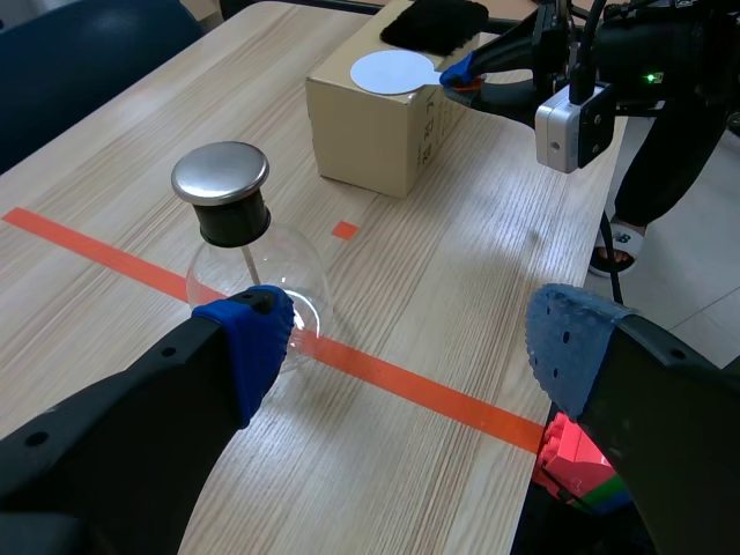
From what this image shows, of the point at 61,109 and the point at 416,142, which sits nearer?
the point at 416,142

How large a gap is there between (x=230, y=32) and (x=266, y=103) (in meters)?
0.209

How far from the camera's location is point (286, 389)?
0.322 metres

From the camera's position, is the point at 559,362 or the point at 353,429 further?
the point at 353,429

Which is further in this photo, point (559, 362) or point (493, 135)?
point (493, 135)

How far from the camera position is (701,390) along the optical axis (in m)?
0.074

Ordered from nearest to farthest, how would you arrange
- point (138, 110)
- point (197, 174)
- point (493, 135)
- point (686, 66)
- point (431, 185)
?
1. point (197, 174)
2. point (686, 66)
3. point (431, 185)
4. point (493, 135)
5. point (138, 110)

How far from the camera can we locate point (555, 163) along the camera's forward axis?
0.919 ft

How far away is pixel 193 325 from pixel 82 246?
39.5 centimetres

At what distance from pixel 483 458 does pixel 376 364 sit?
0.314 ft

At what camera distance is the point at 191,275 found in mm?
286

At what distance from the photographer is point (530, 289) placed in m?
0.361

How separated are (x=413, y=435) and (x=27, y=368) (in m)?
0.295

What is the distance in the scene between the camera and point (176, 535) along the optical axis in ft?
0.287

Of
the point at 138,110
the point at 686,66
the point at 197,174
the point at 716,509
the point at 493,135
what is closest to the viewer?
the point at 716,509

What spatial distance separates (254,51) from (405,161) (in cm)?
36.6

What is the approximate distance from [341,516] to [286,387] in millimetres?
94

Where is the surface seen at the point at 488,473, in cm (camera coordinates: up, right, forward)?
(-11.5, 7.1, 28.0)

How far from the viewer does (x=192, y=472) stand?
0.301 feet

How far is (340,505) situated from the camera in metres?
0.274

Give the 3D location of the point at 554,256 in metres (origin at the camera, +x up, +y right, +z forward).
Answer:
(0.026, 0.152, 0.380)

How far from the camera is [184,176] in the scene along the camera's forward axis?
229 millimetres

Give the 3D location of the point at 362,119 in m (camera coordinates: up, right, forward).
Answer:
(0.142, -0.009, 0.384)
